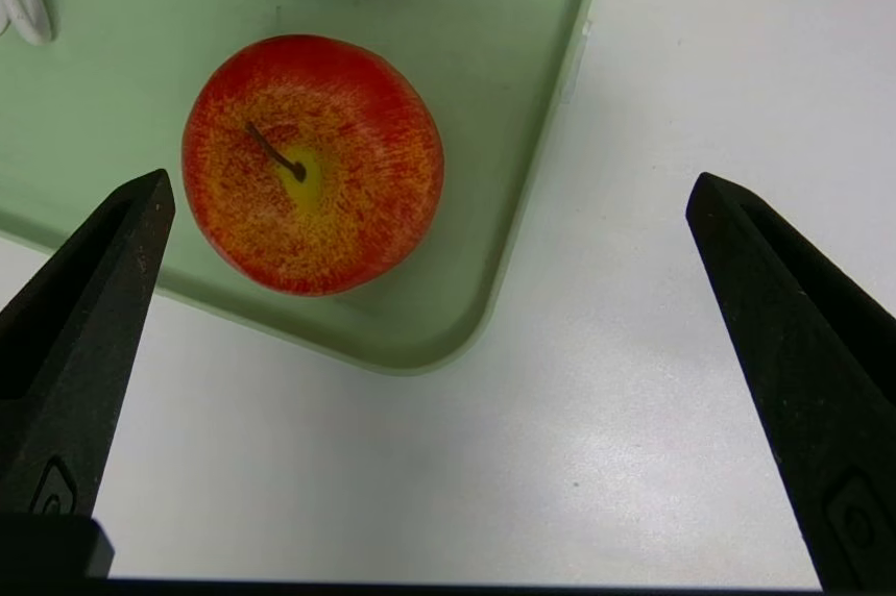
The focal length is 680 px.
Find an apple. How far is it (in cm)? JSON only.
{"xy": [310, 133], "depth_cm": 18.4}
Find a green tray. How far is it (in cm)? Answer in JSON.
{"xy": [18, 125], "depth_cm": 27.9}
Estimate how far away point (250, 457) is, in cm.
26.5
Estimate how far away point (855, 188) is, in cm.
22.0
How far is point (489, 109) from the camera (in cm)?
24.1
